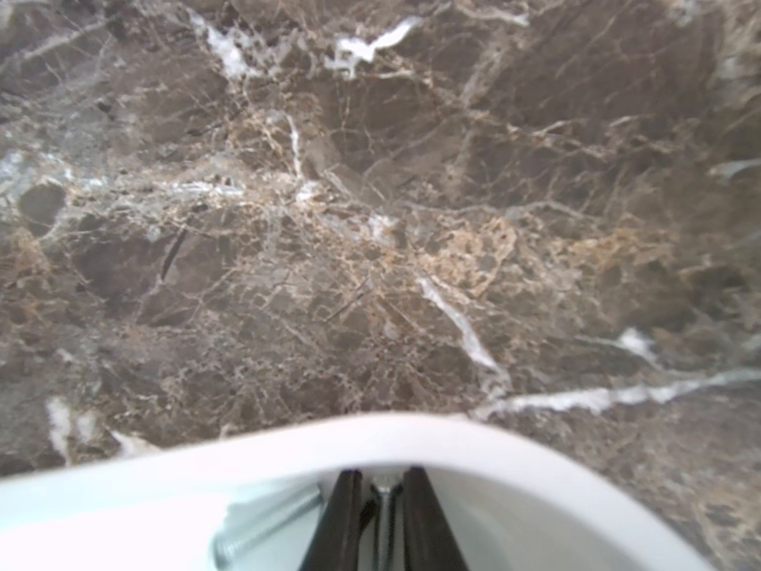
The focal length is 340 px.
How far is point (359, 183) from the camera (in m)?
0.106
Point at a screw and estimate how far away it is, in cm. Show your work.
Location: (233, 542)
Opposite edges: (213, 556), (318, 486)
Span in the image = sqrt((318 - 213)^2 + (556 - 486)^2) = 126 px
Physical span ≈ 3.7 cm
Depth = focal length * physical span / span in the image = 340 * 3.7 / 126 = 10.0 cm
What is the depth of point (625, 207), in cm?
10.1
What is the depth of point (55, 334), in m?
0.110
